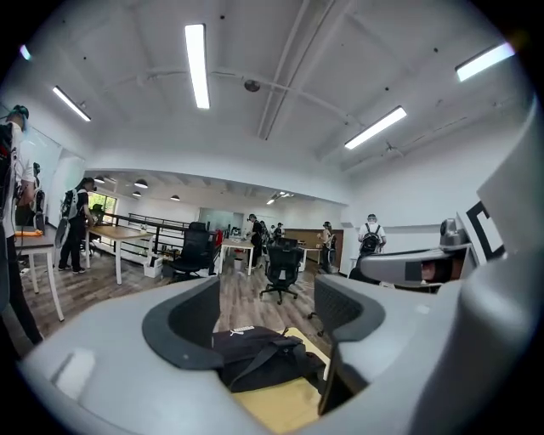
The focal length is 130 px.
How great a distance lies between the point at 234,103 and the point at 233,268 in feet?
13.814

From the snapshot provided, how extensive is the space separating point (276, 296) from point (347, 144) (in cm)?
320.4

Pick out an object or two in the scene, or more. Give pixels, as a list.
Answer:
- backpack (263, 358)
- table (280, 406)

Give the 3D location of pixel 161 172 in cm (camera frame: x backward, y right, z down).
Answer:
(-244.2, -254.5, -101.9)

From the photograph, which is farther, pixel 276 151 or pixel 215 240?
pixel 276 151

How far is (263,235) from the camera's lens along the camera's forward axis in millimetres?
3855

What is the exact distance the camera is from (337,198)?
3.541 metres

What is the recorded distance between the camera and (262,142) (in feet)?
10.144

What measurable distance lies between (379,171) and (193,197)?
6.466 m

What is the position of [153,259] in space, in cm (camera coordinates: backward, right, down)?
(-192.7, -225.8, 86.3)

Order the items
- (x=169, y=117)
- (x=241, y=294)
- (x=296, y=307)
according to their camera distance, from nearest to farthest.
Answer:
(x=296, y=307) < (x=241, y=294) < (x=169, y=117)

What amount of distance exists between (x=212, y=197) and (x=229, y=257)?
2498 mm

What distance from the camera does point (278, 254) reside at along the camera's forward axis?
1.948 meters

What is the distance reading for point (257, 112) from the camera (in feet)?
7.976

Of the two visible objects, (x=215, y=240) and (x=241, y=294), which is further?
(x=215, y=240)

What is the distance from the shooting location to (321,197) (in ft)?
11.130

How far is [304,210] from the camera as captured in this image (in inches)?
236.48

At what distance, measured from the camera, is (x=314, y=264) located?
16.363 ft
